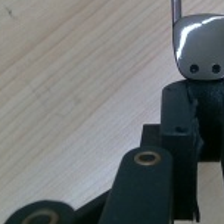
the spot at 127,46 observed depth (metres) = 0.244
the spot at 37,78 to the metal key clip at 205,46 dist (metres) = 0.172
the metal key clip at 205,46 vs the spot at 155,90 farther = spot at 155,90
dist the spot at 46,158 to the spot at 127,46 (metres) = 0.100
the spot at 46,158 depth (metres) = 0.237
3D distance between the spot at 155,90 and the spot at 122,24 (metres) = 0.062
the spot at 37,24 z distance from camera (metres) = 0.269
